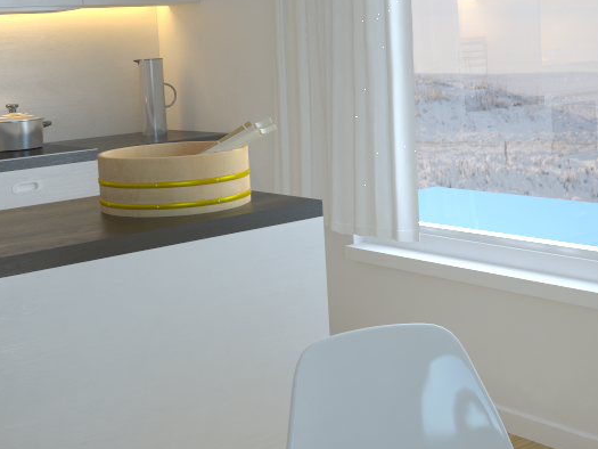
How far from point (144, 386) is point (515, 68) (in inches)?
69.9

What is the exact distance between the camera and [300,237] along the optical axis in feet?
7.97

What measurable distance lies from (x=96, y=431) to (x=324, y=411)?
0.79 meters

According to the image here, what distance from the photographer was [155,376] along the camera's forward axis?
7.25 ft

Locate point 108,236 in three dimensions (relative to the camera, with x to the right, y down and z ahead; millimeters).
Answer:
(-401, 26, 2118)

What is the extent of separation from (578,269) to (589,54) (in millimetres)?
673

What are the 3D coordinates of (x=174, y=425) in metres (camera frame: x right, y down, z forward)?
(-0.27, 0.44, 2.26)

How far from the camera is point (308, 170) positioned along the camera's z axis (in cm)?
395

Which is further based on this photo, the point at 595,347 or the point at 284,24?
the point at 284,24

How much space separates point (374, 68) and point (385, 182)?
41 centimetres

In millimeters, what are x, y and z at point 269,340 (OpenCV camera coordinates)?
(-71, 268, 2400)

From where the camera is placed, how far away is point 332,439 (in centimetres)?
151

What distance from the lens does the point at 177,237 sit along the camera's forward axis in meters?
2.21

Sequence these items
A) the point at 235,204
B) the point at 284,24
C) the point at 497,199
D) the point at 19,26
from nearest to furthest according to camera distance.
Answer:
1. the point at 235,204
2. the point at 497,199
3. the point at 284,24
4. the point at 19,26

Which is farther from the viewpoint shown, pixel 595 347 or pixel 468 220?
pixel 468 220

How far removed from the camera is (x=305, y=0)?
3.85 meters

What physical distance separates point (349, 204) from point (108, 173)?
1.52 metres

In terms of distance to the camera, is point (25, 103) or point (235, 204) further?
point (25, 103)

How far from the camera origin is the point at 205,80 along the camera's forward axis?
458cm

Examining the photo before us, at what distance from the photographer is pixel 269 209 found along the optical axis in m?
2.36

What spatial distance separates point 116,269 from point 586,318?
5.44 ft

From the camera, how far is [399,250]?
12.5ft

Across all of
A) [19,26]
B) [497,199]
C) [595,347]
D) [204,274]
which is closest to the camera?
[204,274]
